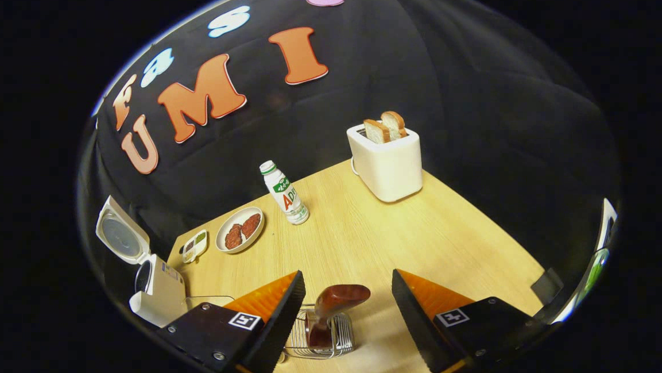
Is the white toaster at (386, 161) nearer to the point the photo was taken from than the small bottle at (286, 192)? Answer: Yes
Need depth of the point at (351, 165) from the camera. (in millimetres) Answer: 643 millimetres
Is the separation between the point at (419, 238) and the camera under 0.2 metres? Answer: No
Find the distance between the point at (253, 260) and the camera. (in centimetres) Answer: 40.5 centimetres
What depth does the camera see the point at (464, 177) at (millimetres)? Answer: 690 millimetres
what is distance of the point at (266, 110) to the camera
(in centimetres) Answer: 59.8 centimetres
